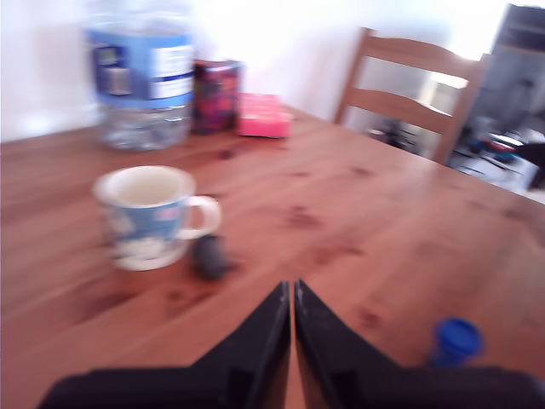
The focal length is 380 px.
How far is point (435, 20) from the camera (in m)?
1.359
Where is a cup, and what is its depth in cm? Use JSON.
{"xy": [146, 209], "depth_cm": 35.3}
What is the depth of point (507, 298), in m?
0.410
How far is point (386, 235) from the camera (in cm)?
48.3
